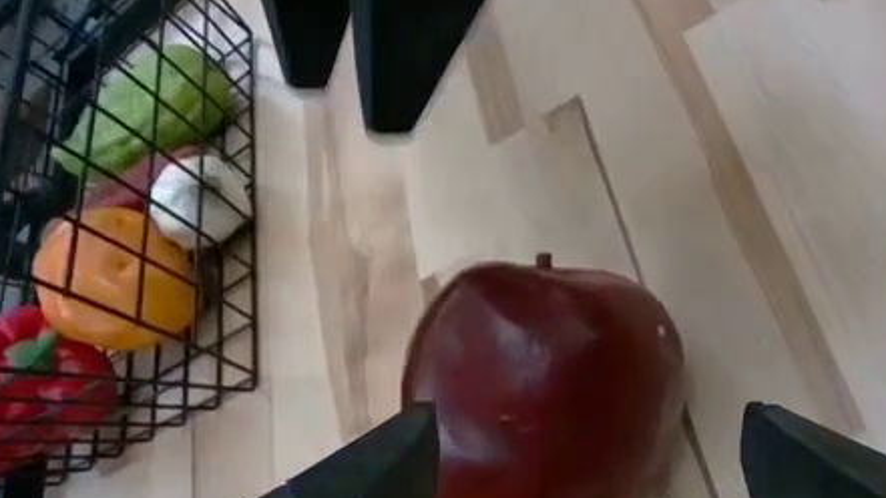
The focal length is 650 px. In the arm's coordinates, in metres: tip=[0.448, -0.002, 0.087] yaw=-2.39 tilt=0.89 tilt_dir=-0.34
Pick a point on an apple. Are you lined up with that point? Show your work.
Apple: pixel (545, 414)
Going straight down, the gripper lands at: (733, 496)
Error right in the image ≈ -0.022 m
Error up in the image ≈ 0.011 m
Image right, in the arm's axes = (cos(yaw), sin(yaw)) = (cos(-2.39), sin(-2.39)) = (-0.731, -0.683)
Image up, in the arm's axes = (-sin(yaw), cos(yaw)) = (0.683, -0.731)
Move = error right × image right + error up × image up = -0.022 × (-0.731, -0.683) + 0.011 × (0.683, -0.731) = (0.024, 0.007) m
Goal = tip + move = (0.448, -0.002) + (0.024, 0.007) = (0.472, 0.005) m
Length of the move = √(0.024² + 0.007²) = 0.025 m
Lined up (within 0.02 m)? 0.025 ≥ 0.02, so no
